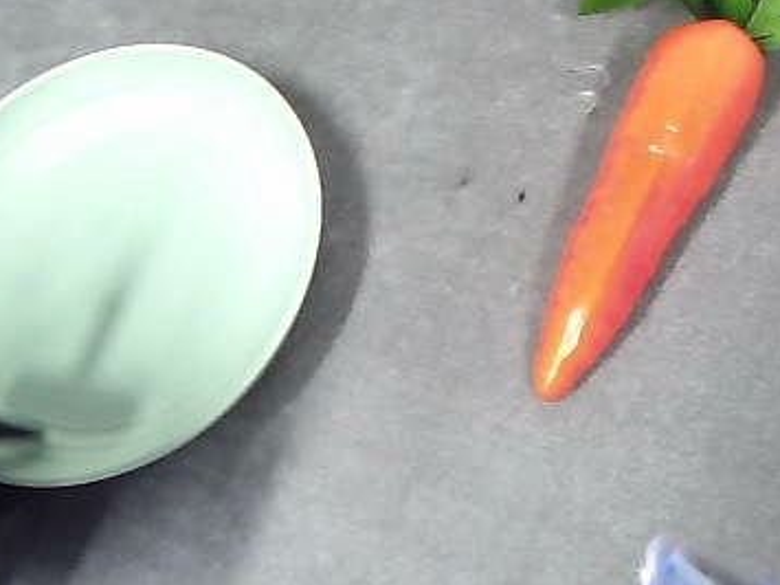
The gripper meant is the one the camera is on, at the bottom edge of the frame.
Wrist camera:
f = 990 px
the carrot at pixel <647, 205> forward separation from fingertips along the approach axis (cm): 21.2
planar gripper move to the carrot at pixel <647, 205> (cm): right 11.1 and up 0.6
